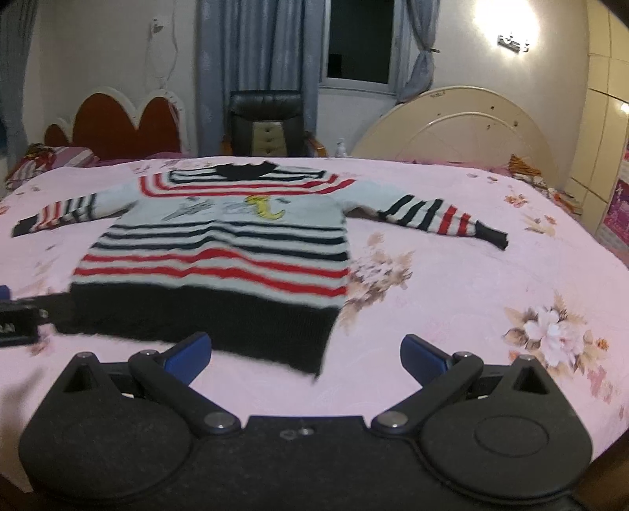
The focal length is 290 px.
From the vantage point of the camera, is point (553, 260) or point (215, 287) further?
point (553, 260)

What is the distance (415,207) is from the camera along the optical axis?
1.882 ft

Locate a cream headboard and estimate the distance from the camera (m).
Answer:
(464, 130), 1.759 m

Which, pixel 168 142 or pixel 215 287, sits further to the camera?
pixel 168 142

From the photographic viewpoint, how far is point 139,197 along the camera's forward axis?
55.8 cm

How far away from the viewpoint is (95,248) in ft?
1.35

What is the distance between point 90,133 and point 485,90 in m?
2.92

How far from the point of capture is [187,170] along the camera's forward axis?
69.1 cm

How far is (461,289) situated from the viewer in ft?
1.28

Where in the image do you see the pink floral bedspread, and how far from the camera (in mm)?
(491, 283), 402 mm

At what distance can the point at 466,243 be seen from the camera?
0.49m

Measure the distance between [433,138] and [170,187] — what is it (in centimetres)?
185.3

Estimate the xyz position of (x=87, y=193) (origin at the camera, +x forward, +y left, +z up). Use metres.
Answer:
(0.590, 0.583, 0.198)

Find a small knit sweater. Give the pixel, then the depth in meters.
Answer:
(220, 252), 0.401 meters

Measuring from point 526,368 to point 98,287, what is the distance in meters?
0.46

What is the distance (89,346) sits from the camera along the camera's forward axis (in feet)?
0.87

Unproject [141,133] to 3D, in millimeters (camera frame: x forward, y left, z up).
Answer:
(1628, 1159, 939)

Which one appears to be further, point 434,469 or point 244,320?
point 244,320

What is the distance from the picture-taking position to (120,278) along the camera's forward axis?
14.10 inches

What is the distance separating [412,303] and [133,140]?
2.09 m
